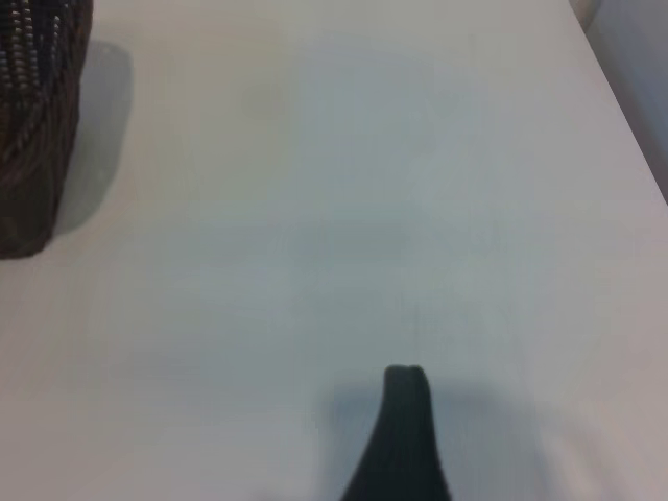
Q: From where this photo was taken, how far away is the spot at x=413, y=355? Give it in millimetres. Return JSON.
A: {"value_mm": 315}
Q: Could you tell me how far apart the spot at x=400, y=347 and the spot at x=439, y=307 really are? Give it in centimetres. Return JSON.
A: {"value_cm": 3.7}
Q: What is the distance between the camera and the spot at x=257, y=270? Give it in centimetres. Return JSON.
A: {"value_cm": 34.5}
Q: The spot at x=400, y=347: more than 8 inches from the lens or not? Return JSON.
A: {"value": true}
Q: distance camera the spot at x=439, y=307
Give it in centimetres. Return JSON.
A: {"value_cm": 33.2}
